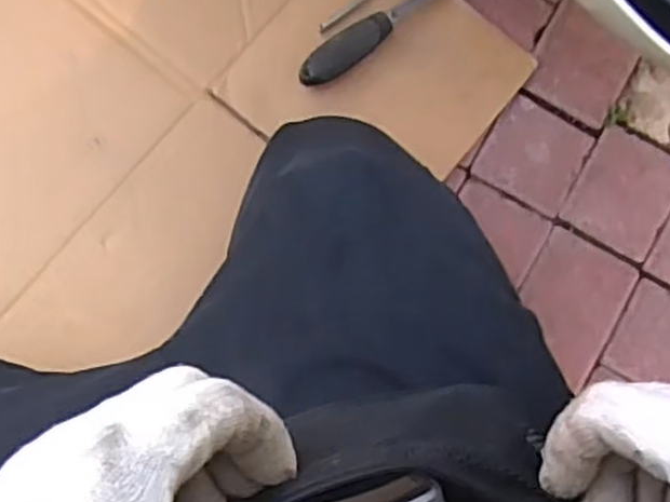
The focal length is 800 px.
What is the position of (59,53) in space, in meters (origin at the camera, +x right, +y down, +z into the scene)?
(-0.264, -0.189, 0.784)

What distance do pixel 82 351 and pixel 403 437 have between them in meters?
0.468

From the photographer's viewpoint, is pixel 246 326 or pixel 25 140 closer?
pixel 246 326

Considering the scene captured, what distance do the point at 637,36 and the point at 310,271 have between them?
26.2 centimetres

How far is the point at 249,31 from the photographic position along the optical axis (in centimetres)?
79.7

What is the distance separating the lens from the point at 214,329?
1.769ft

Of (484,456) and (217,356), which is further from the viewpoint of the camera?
(217,356)

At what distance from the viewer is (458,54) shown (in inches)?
31.29

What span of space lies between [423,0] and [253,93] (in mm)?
189

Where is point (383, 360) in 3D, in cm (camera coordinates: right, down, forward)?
(2.9, 6.5, 47.1)

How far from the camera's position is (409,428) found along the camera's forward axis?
35.2 centimetres

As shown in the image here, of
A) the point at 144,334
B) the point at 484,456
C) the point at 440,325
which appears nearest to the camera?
the point at 484,456

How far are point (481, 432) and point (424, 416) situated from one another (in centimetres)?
2.7

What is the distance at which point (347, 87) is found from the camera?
783mm

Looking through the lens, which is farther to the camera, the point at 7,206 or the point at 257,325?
the point at 7,206

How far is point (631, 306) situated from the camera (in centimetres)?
77.7

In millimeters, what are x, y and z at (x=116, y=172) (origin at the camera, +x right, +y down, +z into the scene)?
(-209, -75, 772)

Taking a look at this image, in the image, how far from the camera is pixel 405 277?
1.671ft

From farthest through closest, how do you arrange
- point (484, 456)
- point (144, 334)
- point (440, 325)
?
1. point (144, 334)
2. point (440, 325)
3. point (484, 456)

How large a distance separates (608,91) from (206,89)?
40.3 cm

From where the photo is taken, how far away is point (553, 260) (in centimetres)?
78.1

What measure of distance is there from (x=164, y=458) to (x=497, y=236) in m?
0.567

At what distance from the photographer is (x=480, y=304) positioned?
49.1 centimetres
